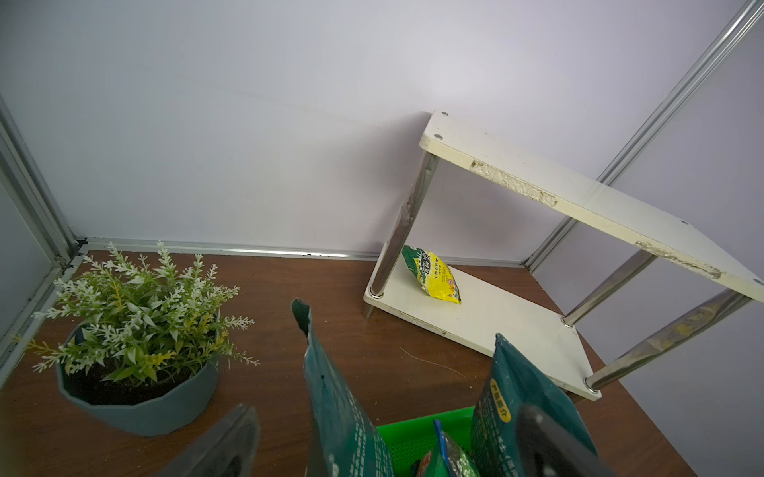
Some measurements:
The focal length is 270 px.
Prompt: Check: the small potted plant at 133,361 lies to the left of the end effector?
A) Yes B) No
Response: A

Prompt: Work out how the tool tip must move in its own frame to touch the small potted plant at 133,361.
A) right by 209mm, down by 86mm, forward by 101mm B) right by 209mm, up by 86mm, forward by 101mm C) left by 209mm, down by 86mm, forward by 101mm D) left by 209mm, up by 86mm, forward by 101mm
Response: C

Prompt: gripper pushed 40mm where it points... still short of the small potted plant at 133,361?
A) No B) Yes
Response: B

